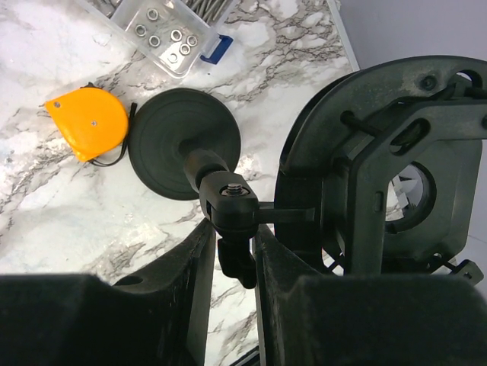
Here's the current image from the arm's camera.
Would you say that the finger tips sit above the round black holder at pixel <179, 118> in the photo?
No.
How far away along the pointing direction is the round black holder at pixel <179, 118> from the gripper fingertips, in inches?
5.7in.
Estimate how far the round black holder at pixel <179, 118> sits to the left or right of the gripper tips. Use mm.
Left 54mm.
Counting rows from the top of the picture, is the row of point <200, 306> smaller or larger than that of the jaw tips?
Larger.
